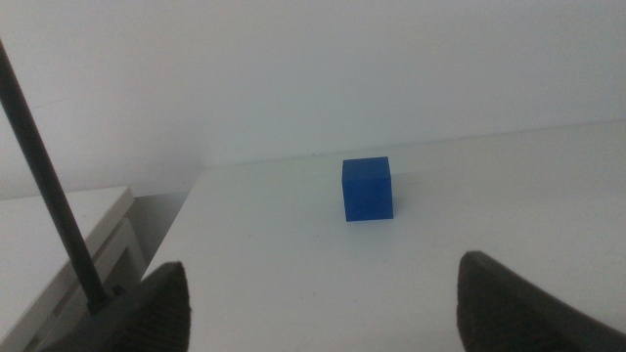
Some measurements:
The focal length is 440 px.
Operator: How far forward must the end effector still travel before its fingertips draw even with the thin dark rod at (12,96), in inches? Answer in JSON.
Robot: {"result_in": 11.3}
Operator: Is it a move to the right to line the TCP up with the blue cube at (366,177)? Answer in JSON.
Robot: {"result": true}
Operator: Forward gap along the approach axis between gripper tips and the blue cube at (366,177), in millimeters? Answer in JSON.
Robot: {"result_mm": 316}
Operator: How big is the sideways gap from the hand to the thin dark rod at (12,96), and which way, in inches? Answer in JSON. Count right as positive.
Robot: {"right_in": -10.4}
